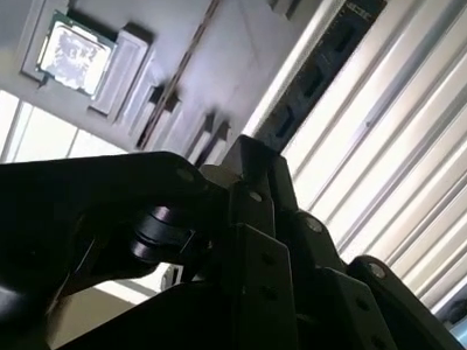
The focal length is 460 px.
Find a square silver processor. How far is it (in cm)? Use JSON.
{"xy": [75, 55], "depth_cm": 25.7}
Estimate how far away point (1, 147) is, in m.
0.308
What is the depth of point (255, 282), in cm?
8.2
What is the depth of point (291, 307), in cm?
8.1
